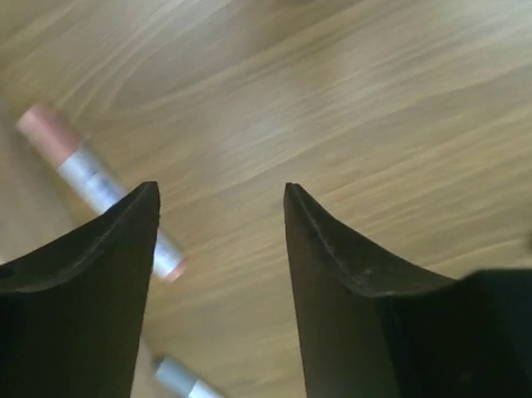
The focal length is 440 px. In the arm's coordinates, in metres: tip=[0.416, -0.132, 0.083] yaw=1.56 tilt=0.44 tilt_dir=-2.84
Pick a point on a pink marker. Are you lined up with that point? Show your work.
Pink marker: pixel (60, 147)
Going straight down, the gripper lands at: (247, 114)
Offset right in the picture ≈ -0.095 m
Offset up in the picture ≈ -0.020 m
Picture right, in the arm's axes = (cos(yaw), sin(yaw)) = (cos(1.56), sin(1.56)) = (0.011, 1.000)
Picture up, in the arm's axes = (-sin(yaw), cos(yaw)) = (-1.000, 0.011)
Move = offset right × picture right + offset up × picture up = -0.095 × (0.011, 1.000) + (-0.020) × (-1.000, 0.011) = (0.019, -0.095) m
Target = tip + move = (0.416, -0.132) + (0.019, -0.095) = (0.435, -0.227) m
Length of the move = √(0.019² + (-0.095)²) = 0.097 m
Lined up (within 0.02 m)? 0.097 ≥ 0.02, so no
